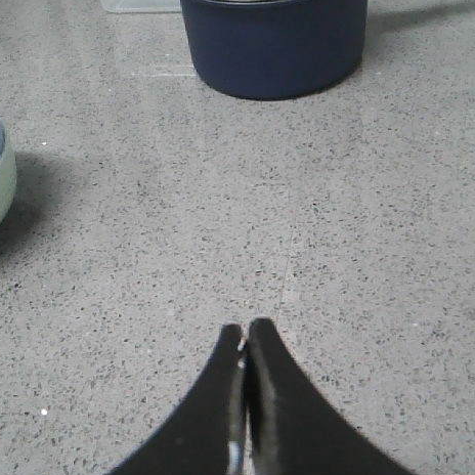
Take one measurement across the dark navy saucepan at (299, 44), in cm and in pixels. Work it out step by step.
Actual span: about 14.7 cm
Endpoints: (189, 44), (362, 44)
Span in pixels = 362 - 189 = 173 px
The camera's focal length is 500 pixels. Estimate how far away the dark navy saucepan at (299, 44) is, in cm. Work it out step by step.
Depth = focal length * actual span / span in pixels = 500 * 14.7 / 173 = 42.5 cm
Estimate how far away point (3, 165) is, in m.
0.317
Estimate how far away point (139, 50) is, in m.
0.517
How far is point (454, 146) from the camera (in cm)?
36.2
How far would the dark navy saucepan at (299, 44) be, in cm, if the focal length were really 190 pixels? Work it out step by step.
Depth = focal length * actual span / span in pixels = 190 * 14.7 / 173 = 16.1 cm
